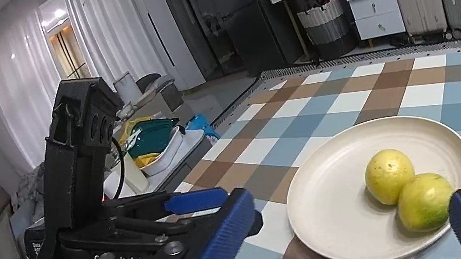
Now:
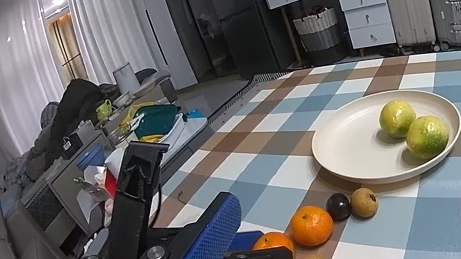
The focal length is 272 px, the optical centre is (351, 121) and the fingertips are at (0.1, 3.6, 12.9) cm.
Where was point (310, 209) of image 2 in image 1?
out of view
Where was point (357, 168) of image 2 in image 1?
[337, 242]
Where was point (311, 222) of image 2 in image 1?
out of view
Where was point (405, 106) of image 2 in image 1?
[399, 159]
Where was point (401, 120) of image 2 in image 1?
[392, 183]
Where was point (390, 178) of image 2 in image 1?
out of view
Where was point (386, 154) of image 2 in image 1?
[373, 223]
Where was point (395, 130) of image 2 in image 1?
[384, 196]
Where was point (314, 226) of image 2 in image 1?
out of view
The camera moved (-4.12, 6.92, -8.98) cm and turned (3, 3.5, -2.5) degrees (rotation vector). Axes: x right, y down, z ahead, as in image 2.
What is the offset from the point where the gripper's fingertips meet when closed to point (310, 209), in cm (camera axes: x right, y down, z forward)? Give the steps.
In image 1: out of view, so can't triangulate
Depth by eye ≈ 27.2 cm
Right of the camera ≈ -4.4 cm
Down from the camera ≈ 9.3 cm
From the fingertips = (right, down, depth) − fingertips = (-4.4, 9.3, 27.2) − (0.1, 3.6, 12.9) = (-4.5, 5.7, 14.3) cm
Between the fingers? no
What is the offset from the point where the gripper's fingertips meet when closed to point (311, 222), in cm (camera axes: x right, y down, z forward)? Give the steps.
In image 1: out of view, so can't triangulate
Depth by eye ≈ 25.9 cm
Right of the camera ≈ -4.1 cm
Down from the camera ≈ 10.2 cm
From the fingertips = (right, down, depth) − fingertips = (-4.1, 10.2, 25.9) − (0.1, 3.6, 12.9) = (-4.2, 6.6, 13.0) cm
Between the fingers? no
